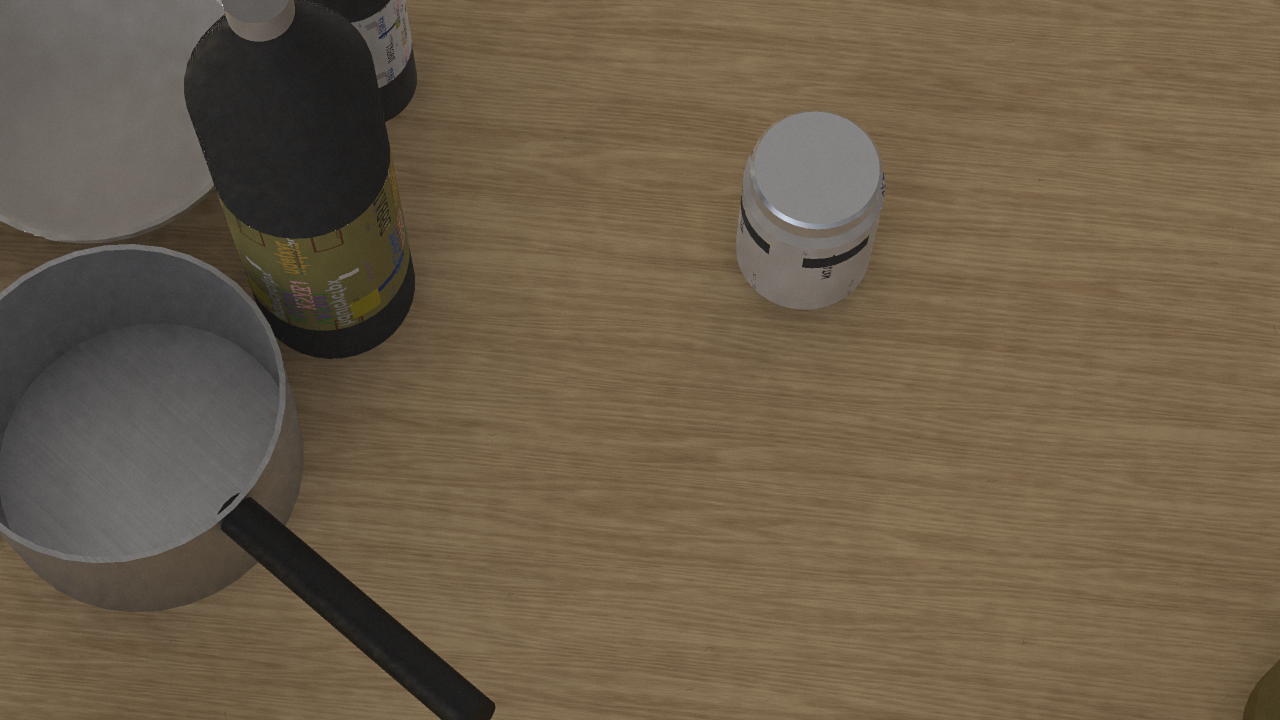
For the bottle located at x=304, y=172 and the bowl located at x=99, y=116, which is farther from the camera?
Answer: the bowl
Roughly how far is the pot located at x=163, y=446 from the bottle located at x=304, y=172 in the actual scene?
Answer: 25 centimeters
Find the real distance, not the image one, between the jar located at x=809, y=209 and the bowl located at x=99, y=116.
Answer: 42 centimeters
What's the as-the-crow-flies distance from the spot at x=485, y=159 to the spot at x=678, y=671?
Answer: 31 centimeters
What's the distance to the jar located at x=809, y=209 from the camera position?
Answer: 121 centimeters
What distance is there between the spot at x=980, y=427 and the spot at x=64, y=195?
Answer: 52 centimeters
